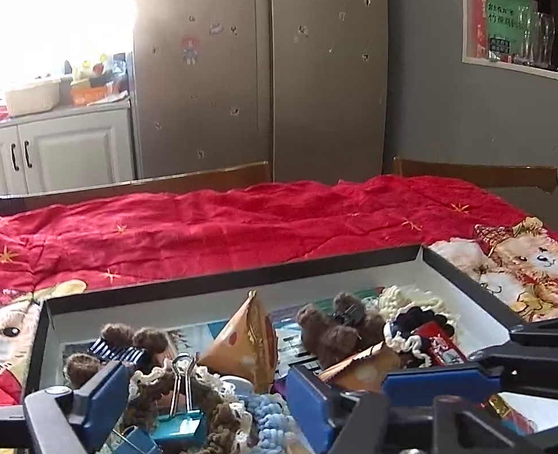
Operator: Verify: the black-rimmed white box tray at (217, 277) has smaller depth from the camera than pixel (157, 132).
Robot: Yes
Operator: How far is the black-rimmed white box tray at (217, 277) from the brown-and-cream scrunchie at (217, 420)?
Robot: ~0.13 meters
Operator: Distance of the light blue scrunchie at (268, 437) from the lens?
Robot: ~0.20 meters
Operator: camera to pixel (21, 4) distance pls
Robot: ~1.59 meters
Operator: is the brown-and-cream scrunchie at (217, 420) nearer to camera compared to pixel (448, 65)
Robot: Yes
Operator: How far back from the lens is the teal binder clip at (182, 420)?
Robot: ~0.19 meters
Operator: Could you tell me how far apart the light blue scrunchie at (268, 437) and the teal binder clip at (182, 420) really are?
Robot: ~0.04 meters
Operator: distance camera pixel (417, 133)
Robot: ~1.49 meters
